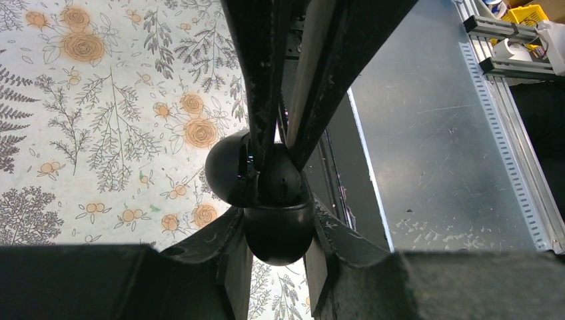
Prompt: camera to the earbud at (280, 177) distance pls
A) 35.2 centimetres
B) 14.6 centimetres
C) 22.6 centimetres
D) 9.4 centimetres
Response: D

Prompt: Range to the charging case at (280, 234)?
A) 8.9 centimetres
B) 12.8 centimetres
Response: A

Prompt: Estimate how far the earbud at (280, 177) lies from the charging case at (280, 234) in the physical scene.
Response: 1.8 centimetres

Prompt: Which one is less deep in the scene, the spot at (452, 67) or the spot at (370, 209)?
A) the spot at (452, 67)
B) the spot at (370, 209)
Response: B

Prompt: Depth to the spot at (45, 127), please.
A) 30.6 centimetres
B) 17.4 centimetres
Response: A

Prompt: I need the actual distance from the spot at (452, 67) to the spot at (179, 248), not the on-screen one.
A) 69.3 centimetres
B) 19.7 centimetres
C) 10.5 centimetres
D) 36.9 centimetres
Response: A

